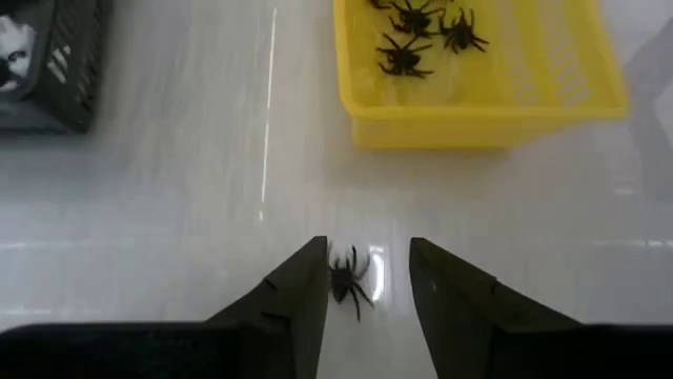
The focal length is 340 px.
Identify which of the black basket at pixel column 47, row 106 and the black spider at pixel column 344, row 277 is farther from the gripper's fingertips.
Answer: The black basket
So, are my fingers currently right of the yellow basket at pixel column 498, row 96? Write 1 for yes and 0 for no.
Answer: 0
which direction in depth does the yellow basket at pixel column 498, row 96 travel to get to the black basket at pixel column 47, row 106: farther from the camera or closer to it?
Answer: Closer
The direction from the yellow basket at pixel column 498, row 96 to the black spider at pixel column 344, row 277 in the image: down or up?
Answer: Down
